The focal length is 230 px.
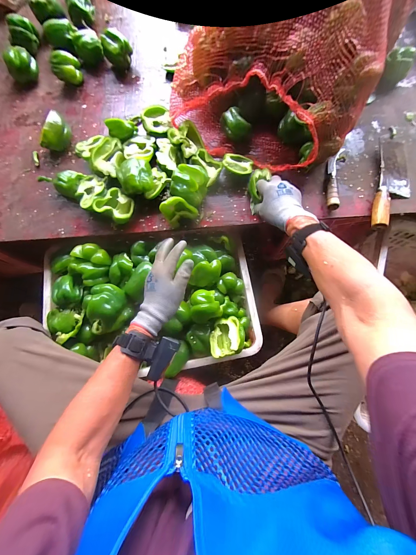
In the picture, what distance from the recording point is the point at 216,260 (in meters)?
0.546

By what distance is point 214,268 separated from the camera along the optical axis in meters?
0.532

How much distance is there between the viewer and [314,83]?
454mm

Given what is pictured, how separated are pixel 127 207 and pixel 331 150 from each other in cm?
47.5

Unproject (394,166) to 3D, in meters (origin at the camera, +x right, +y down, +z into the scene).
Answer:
(0.448, -0.266, 0.549)

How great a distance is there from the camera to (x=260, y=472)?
0.244 meters

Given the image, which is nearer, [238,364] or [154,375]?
[154,375]

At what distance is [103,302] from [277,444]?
39.3 centimetres

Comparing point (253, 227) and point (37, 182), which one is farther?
point (253, 227)

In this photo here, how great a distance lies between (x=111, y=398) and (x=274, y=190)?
452 millimetres

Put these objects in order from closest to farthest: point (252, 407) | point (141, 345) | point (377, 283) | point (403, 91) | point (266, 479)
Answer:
point (266, 479) → point (377, 283) → point (141, 345) → point (252, 407) → point (403, 91)

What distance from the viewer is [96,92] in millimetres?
659

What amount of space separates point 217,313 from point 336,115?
476mm

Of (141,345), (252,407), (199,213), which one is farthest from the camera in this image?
(199,213)

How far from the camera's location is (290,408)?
15.24 inches

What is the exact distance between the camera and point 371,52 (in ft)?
1.418

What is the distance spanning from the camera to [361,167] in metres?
0.564

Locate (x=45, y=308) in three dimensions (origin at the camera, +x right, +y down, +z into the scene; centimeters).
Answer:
(-41.0, 7.9, 57.7)

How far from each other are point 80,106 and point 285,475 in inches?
36.19

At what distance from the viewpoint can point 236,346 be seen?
0.470m

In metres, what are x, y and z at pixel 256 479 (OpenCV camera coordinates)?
(0.050, 0.206, 0.234)

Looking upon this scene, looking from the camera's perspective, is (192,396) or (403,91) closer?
(192,396)

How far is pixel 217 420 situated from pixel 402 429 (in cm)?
18.5
